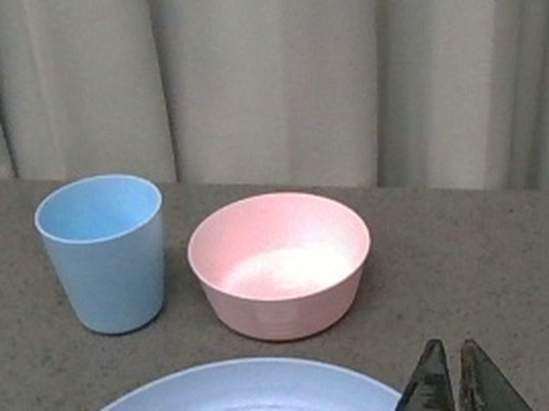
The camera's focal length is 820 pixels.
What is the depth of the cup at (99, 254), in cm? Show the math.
Physical span ~ 10.1 cm
Edges: (99, 176), (99, 332)
Apparent span = 332 - 176 = 156 px
Depth = focal length * physical span / apparent span = 820 * 10.1 / 156 = 53.1 cm
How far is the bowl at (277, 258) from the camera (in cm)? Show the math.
Physical span ~ 11.2 cm
Edges: (191, 266), (361, 266)
Apparent span = 361 - 191 = 170 px
Depth = focal length * physical span / apparent span = 820 * 11.2 / 170 = 54.0 cm
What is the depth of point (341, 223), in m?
0.57
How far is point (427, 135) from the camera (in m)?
0.68
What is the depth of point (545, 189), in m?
0.72
